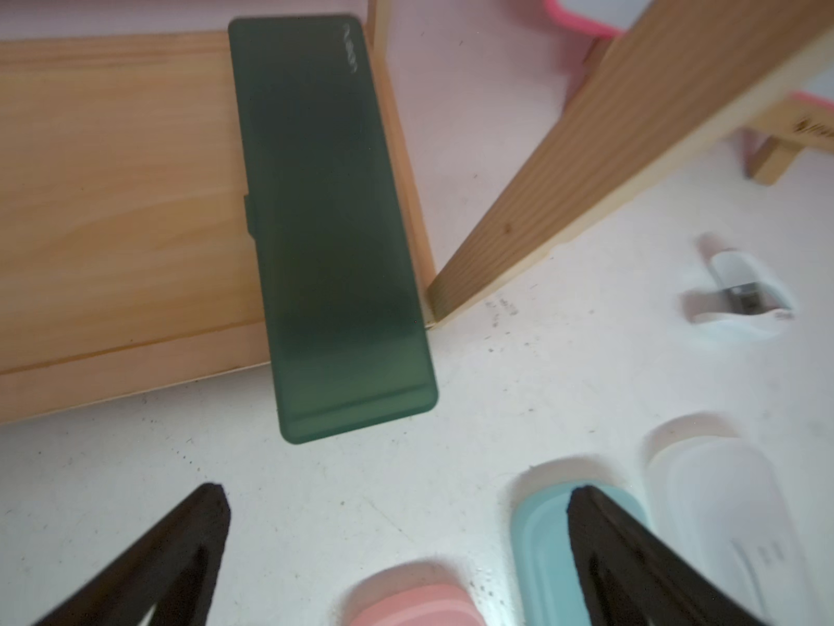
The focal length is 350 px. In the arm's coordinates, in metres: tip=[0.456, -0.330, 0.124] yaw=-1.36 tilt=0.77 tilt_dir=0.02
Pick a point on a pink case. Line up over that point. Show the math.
Pink case: at (436, 605)
Where the gripper would land: (368, 460)
Error right in the picture ≈ 0.033 m
Error up in the picture ≈ -0.060 m
Picture right, in the arm's axes = (cos(yaw), sin(yaw)) = (cos(-1.36), sin(-1.36)) = (0.209, -0.978)
Picture up, in the arm's axes = (-sin(yaw), cos(yaw)) = (0.978, 0.209)
Move = error right × picture right + error up × picture up = 0.033 × (0.209, -0.978) + (-0.060) × (0.978, 0.209) = (-0.052, -0.045) m
New position = tip + move = (0.456, -0.330) + (-0.052, -0.045) = (0.404, -0.375) m
Length of the move = √((-0.052)² + (-0.045)²) = 0.069 m
Lined up to begin with (within 0.02 m)? 0.069 ≥ 0.02, so no
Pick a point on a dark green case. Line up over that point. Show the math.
Dark green case: at (353, 370)
Where the gripper would land: (368, 460)
Error right in the picture ≈ -0.012 m
Error up in the picture ≈ 0.040 m
Picture right, in the arm's axes = (cos(yaw), sin(yaw)) = (cos(-1.36), sin(-1.36)) = (0.209, -0.978)
Picture up, in the arm's axes = (-sin(yaw), cos(yaw)) = (0.978, 0.209)
Move = error right × picture right + error up × picture up = -0.012 × (0.209, -0.978) + 0.040 × (0.978, 0.209) = (0.037, 0.020) m
New position = tip + move = (0.456, -0.330) + (0.037, 0.020) = (0.493, -0.310) m
Length of the move = √(0.037² + 0.020²) = 0.042 m
Lined up to begin with (within 0.02 m)? 0.042 ≥ 0.02, so no
